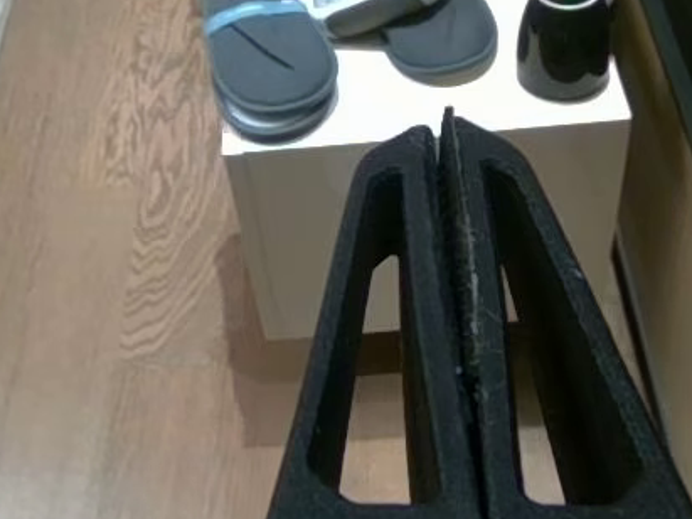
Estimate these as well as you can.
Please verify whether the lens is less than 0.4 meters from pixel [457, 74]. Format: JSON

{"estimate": false}

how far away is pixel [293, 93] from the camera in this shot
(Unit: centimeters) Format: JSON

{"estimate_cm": 98.9}

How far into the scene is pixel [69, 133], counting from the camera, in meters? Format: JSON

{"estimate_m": 1.616}

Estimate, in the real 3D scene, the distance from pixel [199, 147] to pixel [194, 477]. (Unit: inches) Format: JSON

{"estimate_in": 21.1}

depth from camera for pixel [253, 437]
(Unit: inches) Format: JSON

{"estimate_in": 49.9}

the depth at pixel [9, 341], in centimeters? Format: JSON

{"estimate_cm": 138.0}

